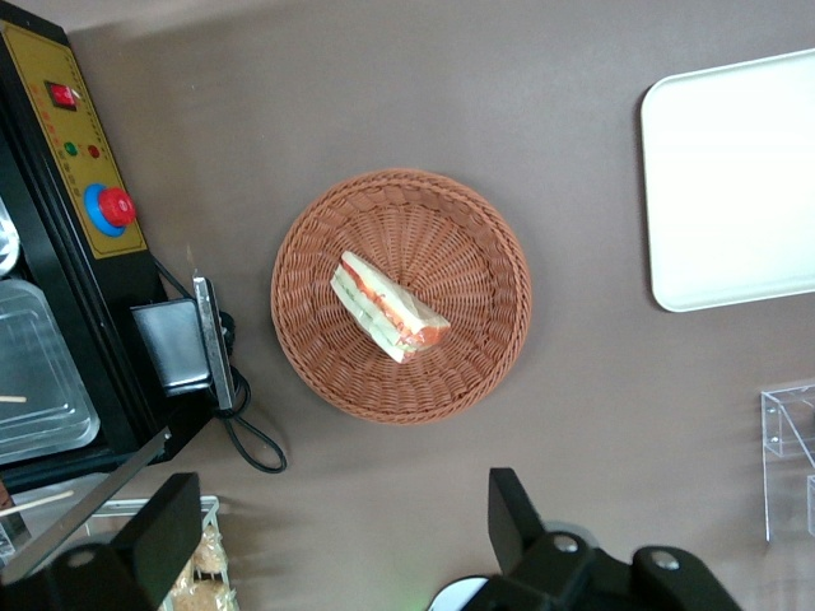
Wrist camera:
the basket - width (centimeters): 29.4
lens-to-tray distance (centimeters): 56.1
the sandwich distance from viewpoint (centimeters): 52.0
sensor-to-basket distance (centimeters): 58.1
